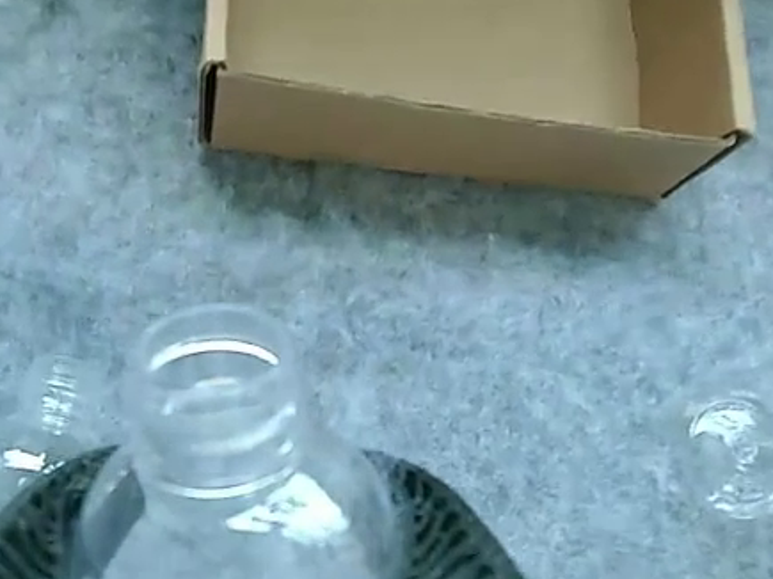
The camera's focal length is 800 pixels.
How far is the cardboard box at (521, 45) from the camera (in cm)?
23.2
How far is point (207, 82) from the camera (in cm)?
21.6
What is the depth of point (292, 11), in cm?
26.7
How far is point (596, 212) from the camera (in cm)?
25.9
